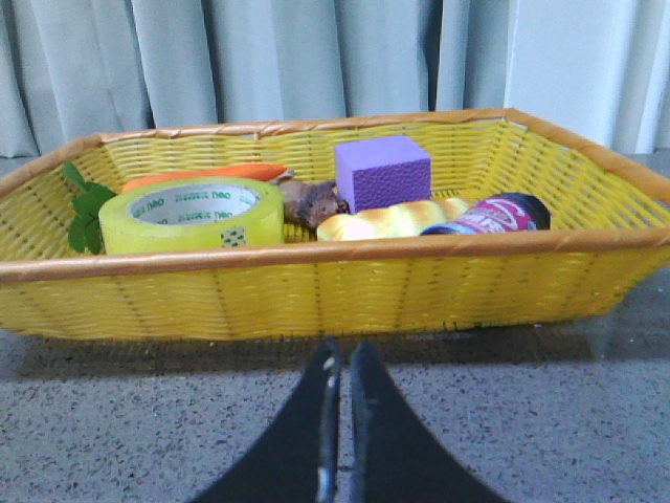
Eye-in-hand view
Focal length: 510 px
Locate the yellow bread-like toy with one point.
(393, 219)
Of pixel (588, 103) and the purple block, which has the smaller depth?
the purple block
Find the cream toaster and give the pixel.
I can't spot any cream toaster.
Please identify which of the dark can and pixel (306, 68) is nearest the camera.
the dark can
